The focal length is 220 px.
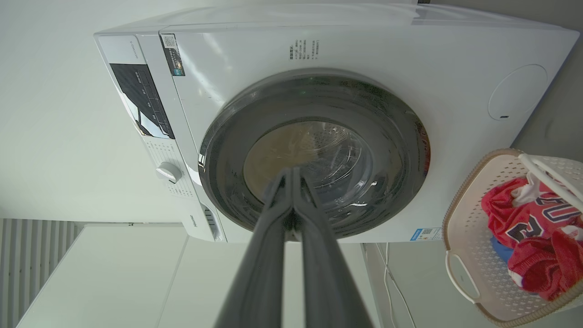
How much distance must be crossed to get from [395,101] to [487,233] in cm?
44.8

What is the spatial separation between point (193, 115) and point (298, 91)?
0.219 meters

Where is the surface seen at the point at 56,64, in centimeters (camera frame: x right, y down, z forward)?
(-104.6, -43.0, 95.3)

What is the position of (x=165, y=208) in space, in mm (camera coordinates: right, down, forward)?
(-902, 350, 1611)

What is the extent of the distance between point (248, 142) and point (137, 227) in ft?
5.703

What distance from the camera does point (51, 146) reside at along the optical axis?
4.098 feet

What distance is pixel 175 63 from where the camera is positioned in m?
0.378

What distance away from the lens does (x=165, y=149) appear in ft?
1.655

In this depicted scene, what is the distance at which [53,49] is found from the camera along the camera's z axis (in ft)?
3.001

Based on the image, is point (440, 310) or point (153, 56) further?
point (440, 310)

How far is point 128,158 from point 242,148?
1.208 meters

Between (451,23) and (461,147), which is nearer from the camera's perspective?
(451,23)

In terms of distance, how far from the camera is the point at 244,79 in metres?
0.393

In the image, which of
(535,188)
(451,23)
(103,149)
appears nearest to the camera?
(451,23)

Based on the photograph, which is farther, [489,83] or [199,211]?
[199,211]

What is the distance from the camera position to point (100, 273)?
137.2 centimetres

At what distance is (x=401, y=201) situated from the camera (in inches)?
20.90

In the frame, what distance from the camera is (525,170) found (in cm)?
42.9

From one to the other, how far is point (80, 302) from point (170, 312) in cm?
54.6

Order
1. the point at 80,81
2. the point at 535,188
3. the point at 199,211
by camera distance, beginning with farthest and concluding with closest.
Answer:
the point at 80,81 → the point at 199,211 → the point at 535,188

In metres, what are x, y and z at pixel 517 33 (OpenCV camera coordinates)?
(0.373, -0.209, 0.347)

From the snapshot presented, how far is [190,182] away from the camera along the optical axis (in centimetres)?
55.8

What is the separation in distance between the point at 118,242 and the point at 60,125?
34.77 inches
